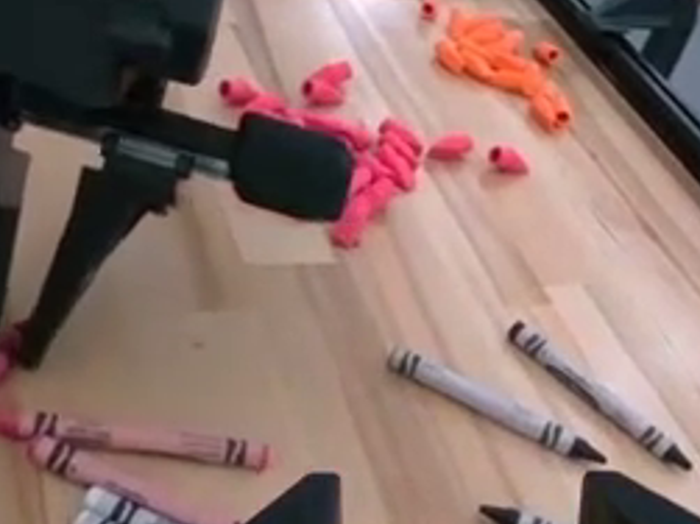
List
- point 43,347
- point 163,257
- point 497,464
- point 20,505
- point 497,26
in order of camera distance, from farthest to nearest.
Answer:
1. point 497,26
2. point 163,257
3. point 497,464
4. point 43,347
5. point 20,505

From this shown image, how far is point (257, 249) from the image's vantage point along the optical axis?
0.387m

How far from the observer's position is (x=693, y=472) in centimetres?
34.9

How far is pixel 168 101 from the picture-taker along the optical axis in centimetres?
45.3

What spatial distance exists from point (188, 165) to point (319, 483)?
20.8 cm

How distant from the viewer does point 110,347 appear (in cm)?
32.5

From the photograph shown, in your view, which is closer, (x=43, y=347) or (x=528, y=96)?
(x=43, y=347)

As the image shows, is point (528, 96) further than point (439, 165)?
Yes

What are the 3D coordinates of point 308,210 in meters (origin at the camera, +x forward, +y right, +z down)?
(0.290, -0.013, -0.016)

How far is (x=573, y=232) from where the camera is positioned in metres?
0.459

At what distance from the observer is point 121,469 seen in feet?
0.932

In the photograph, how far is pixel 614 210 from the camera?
48.6 cm

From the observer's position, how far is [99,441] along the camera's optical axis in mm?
289

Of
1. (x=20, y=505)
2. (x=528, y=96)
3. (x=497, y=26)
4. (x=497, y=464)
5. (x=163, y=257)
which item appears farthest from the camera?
(x=497, y=26)

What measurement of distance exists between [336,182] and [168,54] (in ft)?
0.232

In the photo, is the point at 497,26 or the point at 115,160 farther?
the point at 497,26

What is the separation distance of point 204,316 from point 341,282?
6.5 cm

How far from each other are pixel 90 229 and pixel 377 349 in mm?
123

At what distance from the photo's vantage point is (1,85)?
280 millimetres

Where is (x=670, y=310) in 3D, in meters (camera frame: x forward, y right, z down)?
(0.429, 0.155, 0.024)

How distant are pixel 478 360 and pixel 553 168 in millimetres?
174

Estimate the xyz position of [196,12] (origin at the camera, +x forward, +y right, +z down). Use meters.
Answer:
(0.256, -0.042, -0.068)

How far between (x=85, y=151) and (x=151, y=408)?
0.150 metres
